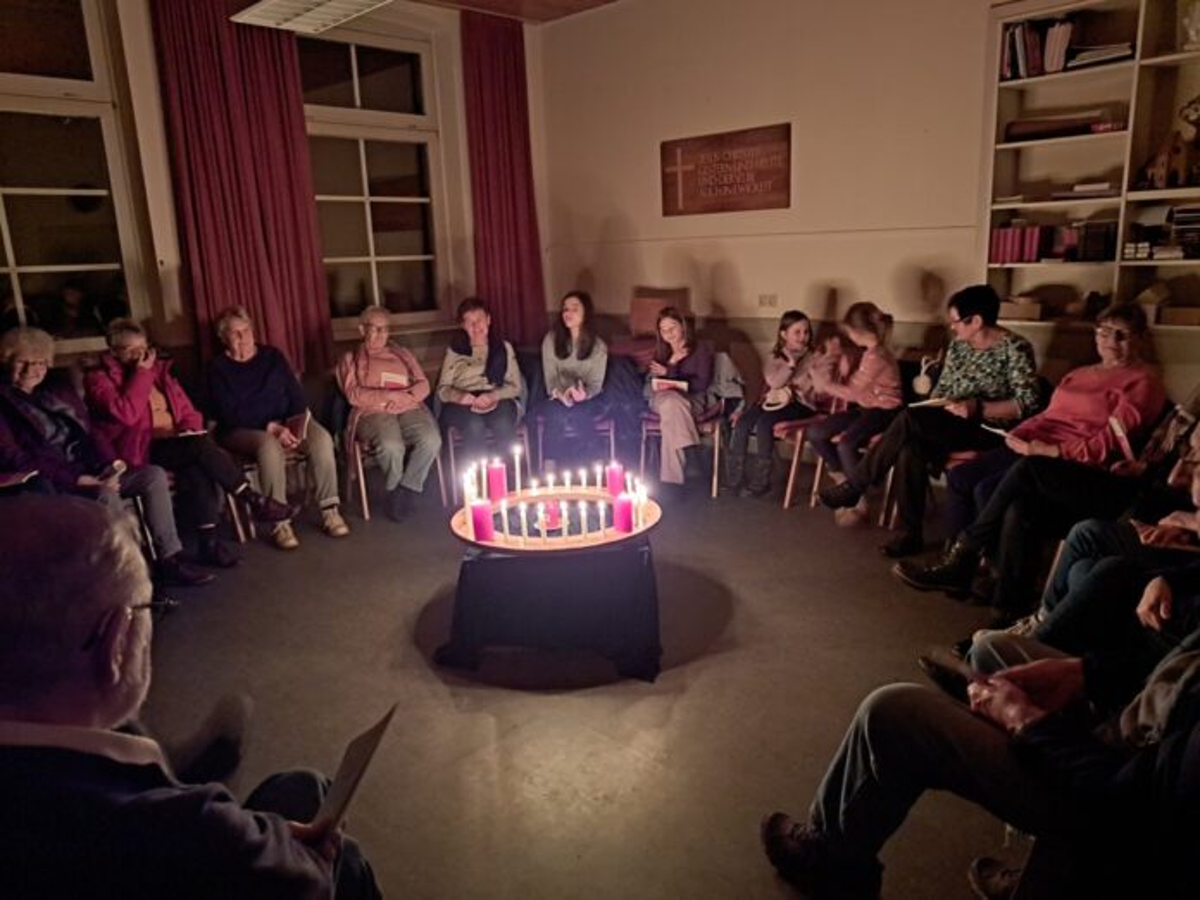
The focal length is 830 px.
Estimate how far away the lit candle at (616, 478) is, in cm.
351.3
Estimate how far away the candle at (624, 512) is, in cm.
301.9
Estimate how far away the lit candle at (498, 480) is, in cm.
348.0
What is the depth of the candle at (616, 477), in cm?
351.3
